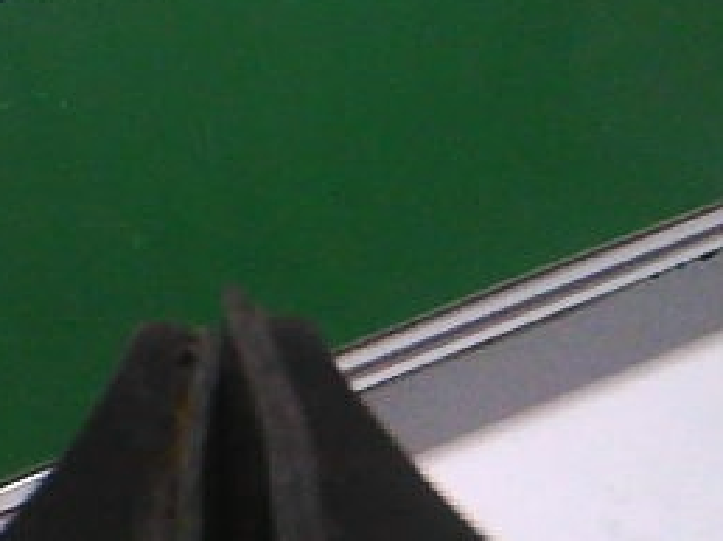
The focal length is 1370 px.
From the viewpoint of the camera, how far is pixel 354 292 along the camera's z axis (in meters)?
0.342

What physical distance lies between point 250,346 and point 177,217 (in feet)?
0.812

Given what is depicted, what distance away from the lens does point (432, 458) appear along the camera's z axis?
1.298 feet

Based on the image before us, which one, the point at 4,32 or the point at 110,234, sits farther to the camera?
the point at 4,32

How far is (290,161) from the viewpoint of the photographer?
0.365 metres

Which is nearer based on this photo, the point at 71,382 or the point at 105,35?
the point at 71,382

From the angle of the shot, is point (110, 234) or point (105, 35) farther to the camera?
point (105, 35)

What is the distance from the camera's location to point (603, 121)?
0.376 meters

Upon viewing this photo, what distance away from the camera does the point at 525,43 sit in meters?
0.392

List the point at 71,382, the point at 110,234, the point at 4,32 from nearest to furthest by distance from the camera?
the point at 71,382 → the point at 110,234 → the point at 4,32

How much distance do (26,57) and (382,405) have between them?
0.465 ft

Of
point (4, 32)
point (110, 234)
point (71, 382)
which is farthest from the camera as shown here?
point (4, 32)

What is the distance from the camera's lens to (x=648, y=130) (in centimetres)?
37.5

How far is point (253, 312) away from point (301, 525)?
3.1 centimetres

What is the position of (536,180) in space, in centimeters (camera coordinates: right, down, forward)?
(4.5, -2.4, 36.4)

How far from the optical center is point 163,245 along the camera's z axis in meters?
0.348

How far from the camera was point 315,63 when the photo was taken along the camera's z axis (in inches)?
15.10

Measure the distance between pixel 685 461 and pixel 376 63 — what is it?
13.7 centimetres

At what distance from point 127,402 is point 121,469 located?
0.011 m

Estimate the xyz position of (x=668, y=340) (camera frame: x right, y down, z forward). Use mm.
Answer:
(88, 19, 419)

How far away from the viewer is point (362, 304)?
34.1 centimetres

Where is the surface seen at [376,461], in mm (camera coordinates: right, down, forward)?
(1, 13, 95)

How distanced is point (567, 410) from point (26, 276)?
0.522 ft
